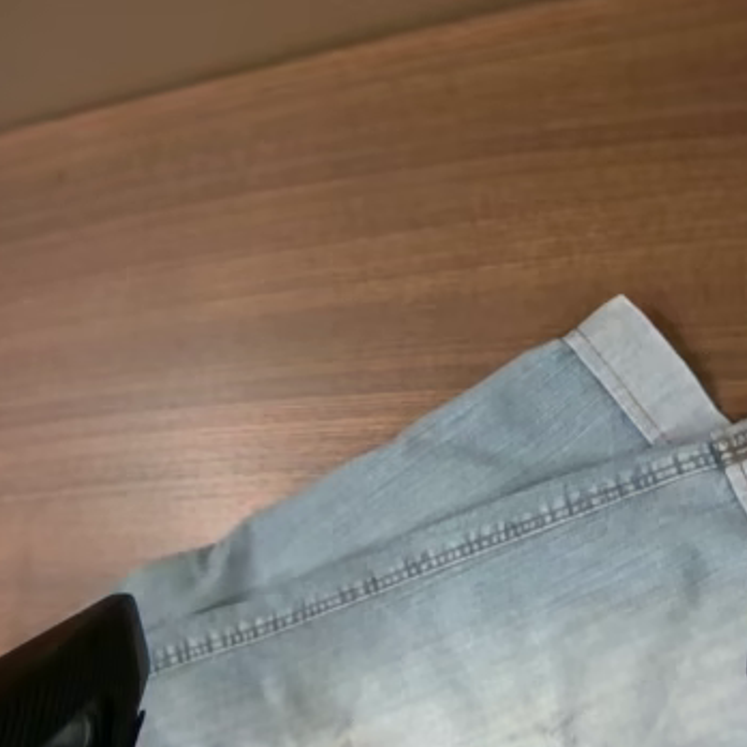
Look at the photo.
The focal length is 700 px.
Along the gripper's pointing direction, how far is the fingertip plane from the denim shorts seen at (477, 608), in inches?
6.8 inches.
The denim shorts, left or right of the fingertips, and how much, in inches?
0.2 inches right.
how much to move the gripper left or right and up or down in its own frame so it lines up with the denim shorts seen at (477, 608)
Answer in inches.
0.2 inches right, then 6.2 inches down.
